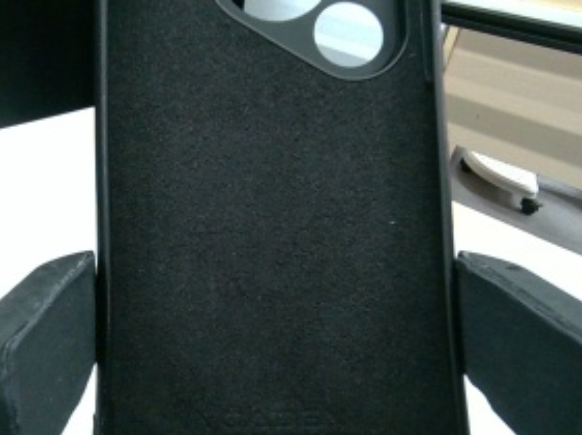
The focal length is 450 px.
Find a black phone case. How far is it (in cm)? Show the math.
Pixel: (280, 380)
Edge pixels: (100, 248), (450, 248)
Apparent span = 450 - 100 = 350 px
Physical span ≈ 7.2 cm
Depth = focal length * physical span / apparent span = 450 * 7.2 / 350 = 9.3 cm
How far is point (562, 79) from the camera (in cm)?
114.1
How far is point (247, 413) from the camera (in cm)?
8.5
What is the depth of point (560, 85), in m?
1.15
